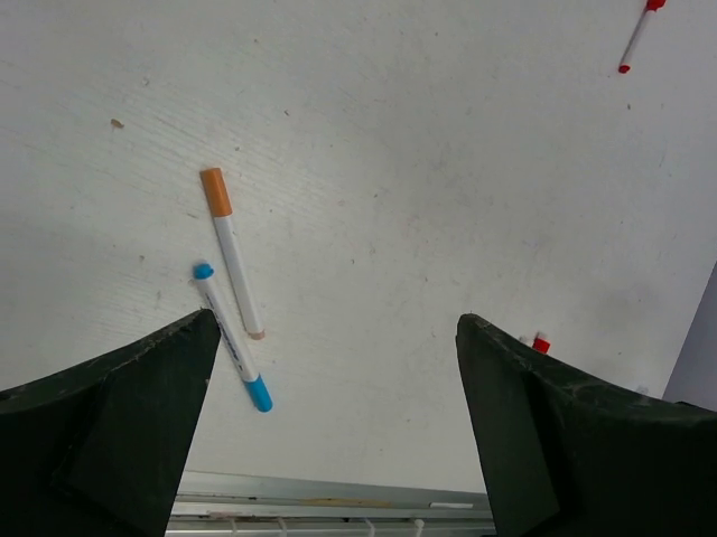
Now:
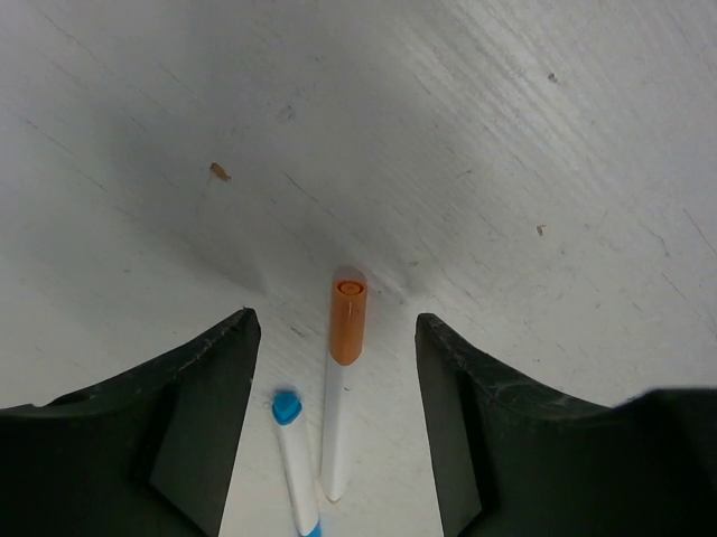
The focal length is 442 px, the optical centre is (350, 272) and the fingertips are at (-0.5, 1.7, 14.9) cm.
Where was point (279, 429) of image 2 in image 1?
[205, 283]
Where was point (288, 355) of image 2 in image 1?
[191, 235]
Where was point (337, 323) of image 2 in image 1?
[213, 196]
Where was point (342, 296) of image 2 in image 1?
[209, 176]
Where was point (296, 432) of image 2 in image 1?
[216, 285]
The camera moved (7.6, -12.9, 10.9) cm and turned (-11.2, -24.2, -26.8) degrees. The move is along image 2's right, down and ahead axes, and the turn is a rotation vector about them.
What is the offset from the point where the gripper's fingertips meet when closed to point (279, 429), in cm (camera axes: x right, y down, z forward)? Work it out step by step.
In image 1: (205, 283)
Lens distortion: small
With the camera's turn undone = (205, 283) rotated by (11.2, 24.2, 26.8) degrees = (420, 176)
Disparity in y = 176 − 429 = -253 px
Pixels from centre = 176 − 272 = -96 px
Depth = (focal length × move down − pixels from centre × move ahead) / disparity = (442 × (-12.9) − (-96) × 10.9) / (-253) = (-5701.8 − (-1046.4)) / (-253) = -4655.4 / (-253) = 18.4 cm
Right of the camera = (x − centre x) × depth / focal length = (279 − 350) × 18.4 / 442 = -3.0 cm
Down from the camera = (y − centre y) × depth / focal length = (429 − 272) × 18.4 / 442 = 6.5 cm
Offset = (right, down, depth) − fingertips = (-3.0, 6.5, 18.4) − (-0.5, 1.7, 14.9) = (-2.5, 4.8, 3.5) cm
Between the fingers? no
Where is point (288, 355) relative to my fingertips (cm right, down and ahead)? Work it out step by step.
In image 1: (191, 235)
Lens distortion: small
With the camera's turn undone = (191, 235) rotated by (11.2, 24.2, 26.8) degrees = (429, 126)
Disparity in y = 126 − 355 = -229 px
Pixels from centre = 126 − 272 = -146 px
Depth = (focal length × move down − pixels from centre × move ahead) / disparity = (442 × (-12.9) − (-146) × 10.9) / (-229) = (-5701.8 − (-1591.4)) / (-229) = -4110.4 / (-229) = 17.9 cm
Right of the camera = (x − centre x) × depth / focal length = (288 − 350) × 17.9 / 442 = -2.5 cm
Down from the camera = (y − centre y) × depth / focal length = (355 − 272) × 17.9 / 442 = 3.4 cm
Offset = (right, down, depth) − fingertips = (-2.5, 3.4, 17.9) − (-0.5, 1.7, 14.9) = (-2.0, 1.7, 3.0) cm
Between the fingers? no
